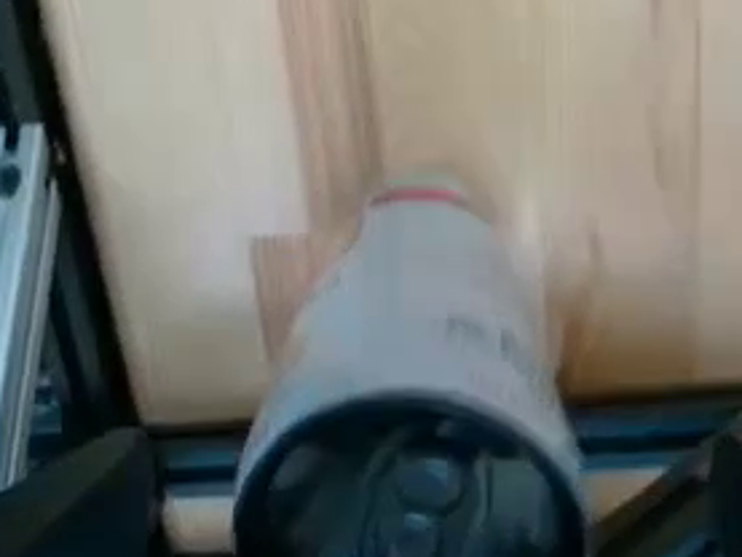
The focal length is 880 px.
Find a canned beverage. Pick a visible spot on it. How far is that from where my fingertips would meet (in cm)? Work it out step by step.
Where the fingertips would meet: pixel (443, 478), depth ≈ 10.9 cm
Canned beverage: pixel (411, 520), depth ≈ 13.2 cm
Ahead = object depth - fingertip depth = 13.2 - 10.9 = 2.3 cm
Right of the fingertips ≈ -0.3 cm
Down from the fingertips ≈ 1.0 cm
Total distance = √(ahead² + right² + down²) = √(2.3² + (-0.3)² + 1.0²) = 2.5 cm
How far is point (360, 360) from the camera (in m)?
0.134
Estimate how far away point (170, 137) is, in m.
0.272
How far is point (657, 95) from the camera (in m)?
0.255
